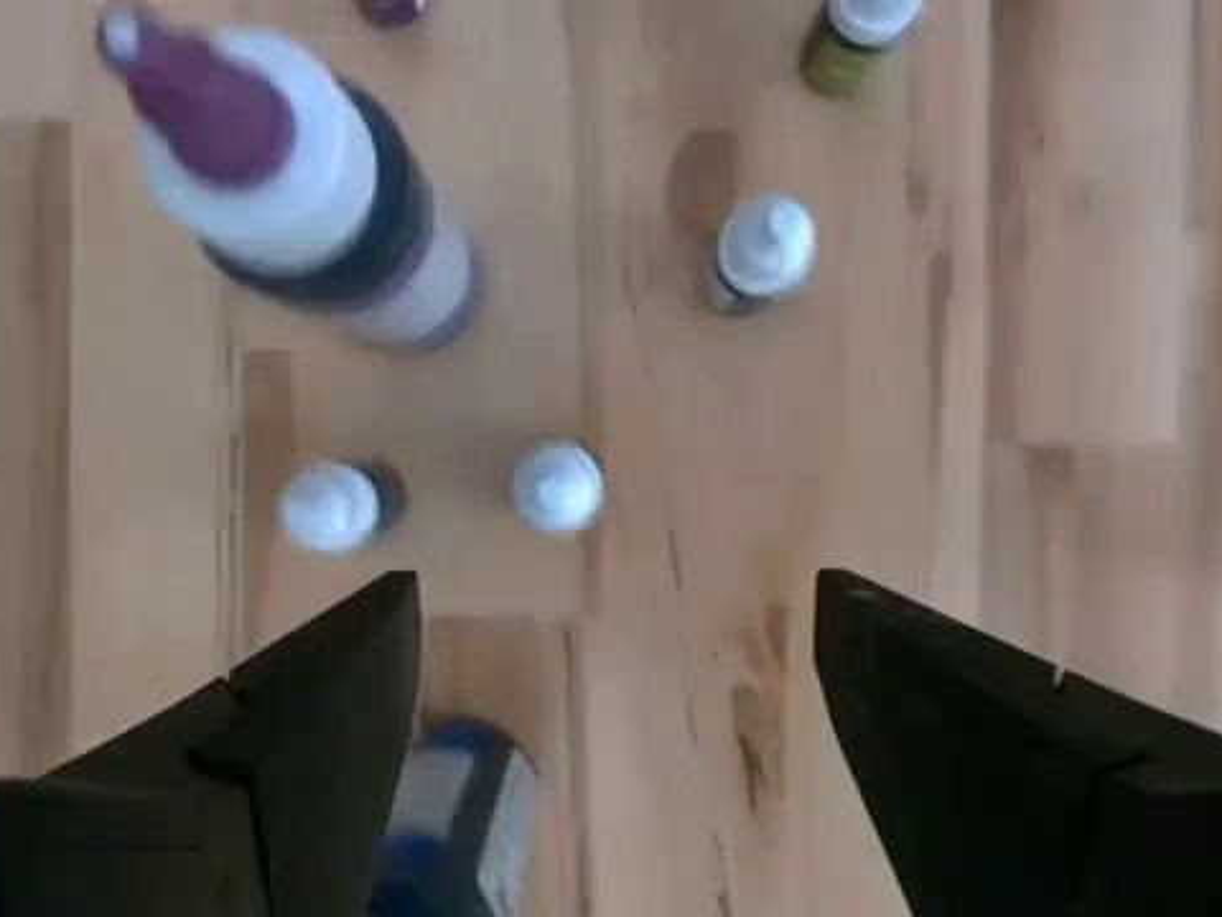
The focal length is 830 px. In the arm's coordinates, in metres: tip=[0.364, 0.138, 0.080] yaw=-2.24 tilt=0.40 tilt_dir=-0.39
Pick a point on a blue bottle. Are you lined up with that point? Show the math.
Blue bottle: pixel (472, 813)
Where the gripper would land: (636, 547)
Offset right in the picture ≈ -0.029 m
Offset up in the picture ≈ -0.045 m
Picture right, in the arm's axes = (cos(yaw), sin(yaw)) = (cos(-2.24), sin(-2.24)) = (-0.620, -0.784)
Picture up, in the arm's axes = (-sin(yaw), cos(yaw)) = (0.784, -0.620)
Move = offset right × picture right + offset up × picture up = -0.029 × (-0.620, -0.784) + (-0.045) × (0.784, -0.620) = (-0.017, 0.051) m
Goal = tip + move = (0.364, 0.138) + (-0.017, 0.051) = (0.347, 0.189) m
Distance to move = √((-0.017)² + 0.051²) = 0.054 m
Lined up (within 0.02 m)? 0.054 ≥ 0.02, so no
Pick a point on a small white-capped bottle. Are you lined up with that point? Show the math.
Small white-capped bottle: pixel (558, 485)
Where the gripper would land: (636, 547)
Offset right in the picture ≈ -0.015 m
Offset up in the picture ≈ 0.015 m
Picture right, in the arm's axes = (cos(yaw), sin(yaw)) = (cos(-2.24), sin(-2.24)) = (-0.620, -0.784)
Picture up, in the arm's axes = (-sin(yaw), cos(yaw)) = (0.784, -0.620)
Move = offset right × picture right + offset up × picture up = -0.015 × (-0.620, -0.784) + 0.015 × (0.784, -0.620) = (0.021, 0.002) m
Goal = tip + move = (0.364, 0.138) + (0.021, 0.002) = (0.385, 0.140) m
Distance to move = √(0.021² + 0.002²) = 0.021 m
Lined up (within 0.02 m)? 0.021 ≥ 0.02, so no
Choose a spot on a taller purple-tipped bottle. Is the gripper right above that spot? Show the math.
Taller purple-tipped bottle: pixel (294, 174)
Where the gripper would land: (636, 547)
Offset right in the picture ≈ -0.041 m
Offset up in the picture ≈ 0.053 m
Picture right, in the arm's axes = (cos(yaw), sin(yaw)) = (cos(-2.24), sin(-2.24)) = (-0.620, -0.784)
Picture up, in the arm's axes = (-sin(yaw), cos(yaw)) = (0.784, -0.620)
Move = offset right × picture right + offset up × picture up = -0.041 × (-0.620, -0.784) + 0.053 × (0.784, -0.620) = (0.067, -0.001) m
Goal = tip + move = (0.364, 0.138) + (0.067, -0.001) = (0.431, 0.137) m
Distance to move = √(0.067² + (-0.001)²) = 0.067 m
Lined up (within 0.02 m)? 0.067 ≥ 0.02, so no
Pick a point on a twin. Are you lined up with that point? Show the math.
Twin: pixel (334, 505)
Where the gripper would land: (636, 547)
Offset right in the picture ≈ -0.057 m
Offset up in the picture ≈ 0.011 m
Picture right, in the arm's axes = (cos(yaw), sin(yaw)) = (cos(-2.24), sin(-2.24)) = (-0.620, -0.784)
Picture up, in the arm's axes = (-sin(yaw), cos(yaw)) = (0.784, -0.620)
Move = offset right × picture right + offset up × picture up = -0.057 × (-0.620, -0.784) + 0.011 × (0.784, -0.620) = (0.044, 0.038) m
Goal = tip + move = (0.364, 0.138) + (0.044, 0.038) = (0.408, 0.176) m
Distance to move = √(0.044² + 0.038²) = 0.058 m
Lined up (within 0.02 m)? 0.058 ≥ 0.02, so no
